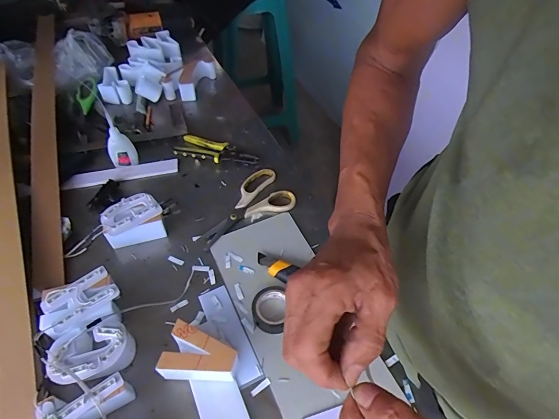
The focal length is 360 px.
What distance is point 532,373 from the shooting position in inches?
9.52

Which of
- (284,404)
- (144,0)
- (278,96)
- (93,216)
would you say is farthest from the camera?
(278,96)

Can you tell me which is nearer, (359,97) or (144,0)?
(359,97)

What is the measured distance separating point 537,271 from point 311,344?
0.452 feet

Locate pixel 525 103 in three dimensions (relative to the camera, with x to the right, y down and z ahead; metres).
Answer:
(0.130, -0.056, 0.191)

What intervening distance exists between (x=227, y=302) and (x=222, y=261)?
67 mm

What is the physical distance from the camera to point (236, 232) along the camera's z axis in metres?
0.572

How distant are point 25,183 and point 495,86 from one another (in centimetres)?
70.6

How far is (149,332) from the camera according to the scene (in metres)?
0.475

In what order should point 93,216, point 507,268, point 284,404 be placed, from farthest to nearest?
point 93,216, point 284,404, point 507,268

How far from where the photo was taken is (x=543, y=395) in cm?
24.0

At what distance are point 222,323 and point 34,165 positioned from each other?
42.4cm

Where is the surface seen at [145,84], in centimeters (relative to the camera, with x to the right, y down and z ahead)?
(-28.0, -26.2, 75.6)

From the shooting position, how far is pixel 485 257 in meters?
0.232

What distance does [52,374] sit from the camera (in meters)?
0.398

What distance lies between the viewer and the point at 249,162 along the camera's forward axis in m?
0.671

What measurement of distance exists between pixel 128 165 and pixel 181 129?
130mm

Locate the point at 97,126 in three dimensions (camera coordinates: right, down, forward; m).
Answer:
(-0.366, -0.167, 0.728)

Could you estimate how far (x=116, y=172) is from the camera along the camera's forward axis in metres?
0.650

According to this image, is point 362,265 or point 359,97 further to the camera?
point 359,97

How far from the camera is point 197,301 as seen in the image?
0.501 metres

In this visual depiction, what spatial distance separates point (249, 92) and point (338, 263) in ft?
5.523

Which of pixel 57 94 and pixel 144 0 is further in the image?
pixel 144 0
